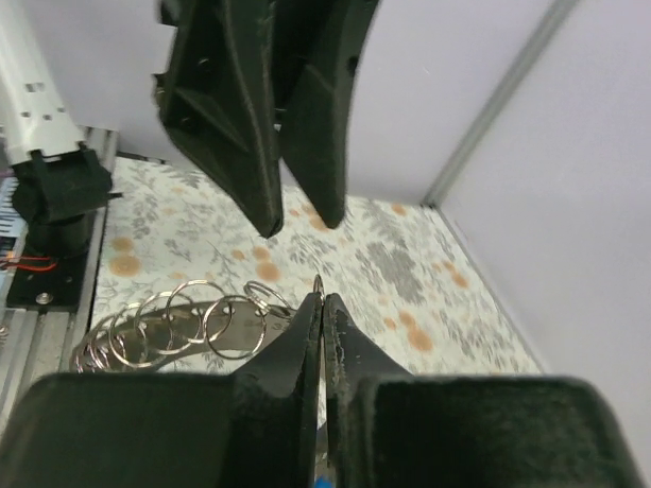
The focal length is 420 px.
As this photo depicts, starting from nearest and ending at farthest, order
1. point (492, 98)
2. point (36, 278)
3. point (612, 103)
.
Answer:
point (36, 278) → point (612, 103) → point (492, 98)

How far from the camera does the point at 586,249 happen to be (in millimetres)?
706

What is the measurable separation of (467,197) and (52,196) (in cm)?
82.3

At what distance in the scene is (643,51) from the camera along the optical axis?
658 millimetres

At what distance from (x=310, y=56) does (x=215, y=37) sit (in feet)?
0.162

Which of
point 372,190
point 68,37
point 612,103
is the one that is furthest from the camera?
point 372,190

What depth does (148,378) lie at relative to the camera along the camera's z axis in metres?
0.035

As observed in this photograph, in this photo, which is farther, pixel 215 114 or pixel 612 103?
pixel 612 103

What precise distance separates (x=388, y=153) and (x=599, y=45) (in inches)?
16.83

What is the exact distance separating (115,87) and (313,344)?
2.481 feet

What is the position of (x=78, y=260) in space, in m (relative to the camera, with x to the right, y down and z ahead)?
(-0.311, 0.021, 0.519)

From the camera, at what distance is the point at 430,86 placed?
33.34 inches

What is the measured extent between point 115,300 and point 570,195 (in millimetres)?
755

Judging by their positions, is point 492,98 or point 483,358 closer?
point 483,358

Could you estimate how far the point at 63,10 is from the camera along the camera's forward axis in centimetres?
61.1

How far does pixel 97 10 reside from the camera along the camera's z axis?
24.40 inches

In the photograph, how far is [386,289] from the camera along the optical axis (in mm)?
724

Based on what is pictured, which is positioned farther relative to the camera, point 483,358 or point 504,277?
point 504,277

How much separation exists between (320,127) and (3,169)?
63.8 cm

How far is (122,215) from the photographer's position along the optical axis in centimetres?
61.6

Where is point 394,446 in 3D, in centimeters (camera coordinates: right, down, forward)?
(0.5, 1.5, 3.1)

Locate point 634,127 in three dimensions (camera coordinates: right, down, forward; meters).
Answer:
(0.493, -0.185, 0.656)

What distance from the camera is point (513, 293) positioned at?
32.66 inches
